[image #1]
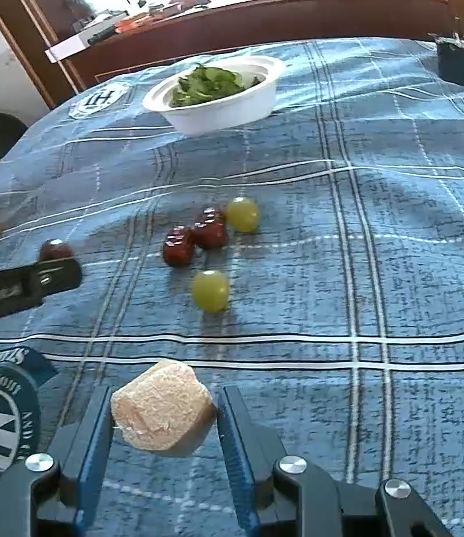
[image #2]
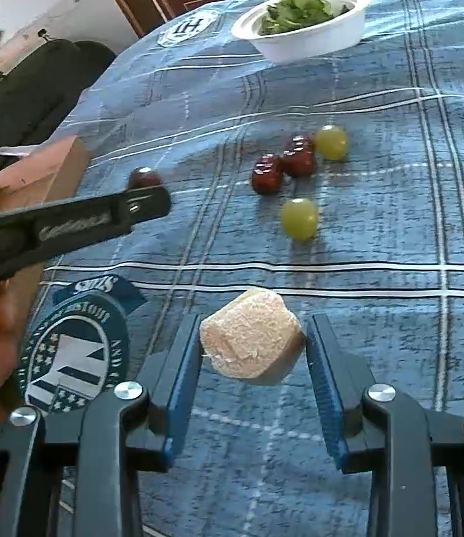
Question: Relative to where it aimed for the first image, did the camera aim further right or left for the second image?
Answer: Left.

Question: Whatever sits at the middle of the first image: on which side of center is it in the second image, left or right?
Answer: Right.

